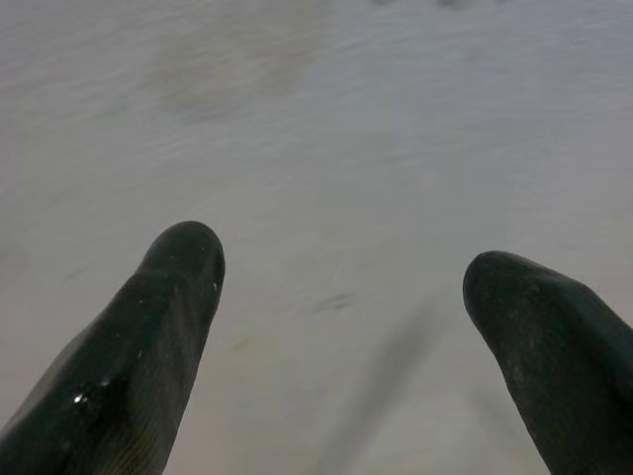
1. what depth is point (196, 122) at
No need to be exact.
19 centimeters.
2. what depth is point (339, 221) at
No need to be exact.
25 centimeters.
3. what depth is point (356, 58) at
No need to be exact.
19 centimeters.
4. what depth is point (221, 58) at
No need to be exact.
18 centimeters.
5. what depth is point (510, 300) at
No need to be exact.
8 centimeters.
6. what depth is point (392, 366) at
No need to be exact.
35 centimeters.
7. Point (396, 172): less than 30 centimeters from camera?
Yes.
